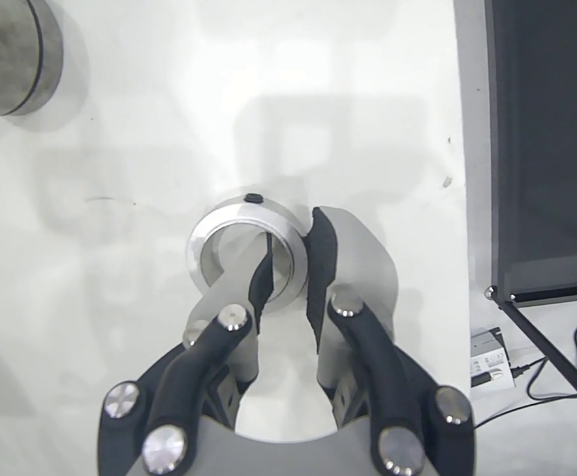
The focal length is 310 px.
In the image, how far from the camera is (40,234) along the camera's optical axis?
142 millimetres

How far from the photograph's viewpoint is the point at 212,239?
0.421 feet

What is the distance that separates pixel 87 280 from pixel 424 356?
0.539ft

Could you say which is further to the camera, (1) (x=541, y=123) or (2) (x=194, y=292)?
(1) (x=541, y=123)

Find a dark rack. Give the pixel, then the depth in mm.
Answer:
(557,98), 522 mm

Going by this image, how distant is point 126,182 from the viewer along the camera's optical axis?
0.129 meters

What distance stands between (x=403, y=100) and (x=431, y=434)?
101 millimetres

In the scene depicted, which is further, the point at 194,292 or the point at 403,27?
the point at 194,292

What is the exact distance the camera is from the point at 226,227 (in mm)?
128

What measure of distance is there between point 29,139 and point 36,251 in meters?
0.052

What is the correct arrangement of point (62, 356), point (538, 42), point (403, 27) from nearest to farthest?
point (403, 27)
point (62, 356)
point (538, 42)

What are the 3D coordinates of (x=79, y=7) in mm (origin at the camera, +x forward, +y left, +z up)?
(107, 76, 83)

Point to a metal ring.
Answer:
(237, 212)

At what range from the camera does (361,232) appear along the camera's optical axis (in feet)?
0.344

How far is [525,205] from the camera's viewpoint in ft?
1.940

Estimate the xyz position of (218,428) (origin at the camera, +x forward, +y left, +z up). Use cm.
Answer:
(6.3, 1.5, -3.9)

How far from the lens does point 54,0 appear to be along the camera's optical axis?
4.23 inches

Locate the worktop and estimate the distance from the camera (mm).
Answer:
(282, 33), 103 mm

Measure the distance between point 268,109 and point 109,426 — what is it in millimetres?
104

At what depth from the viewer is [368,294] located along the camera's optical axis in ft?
0.295
